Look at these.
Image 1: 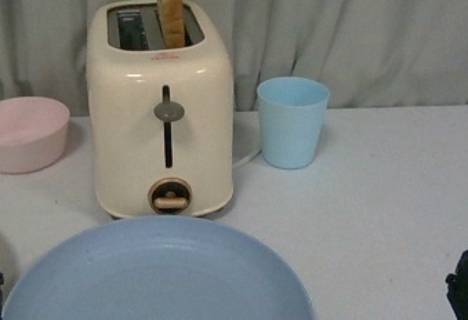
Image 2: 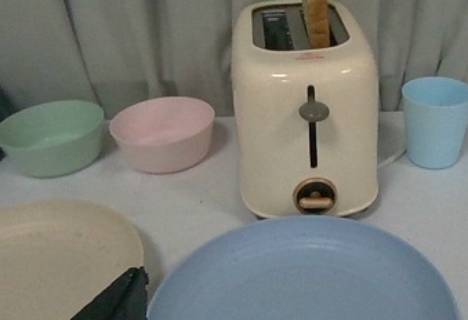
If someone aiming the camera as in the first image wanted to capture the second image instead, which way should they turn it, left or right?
left
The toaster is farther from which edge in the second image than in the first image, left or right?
left
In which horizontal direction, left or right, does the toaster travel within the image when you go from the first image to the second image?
right
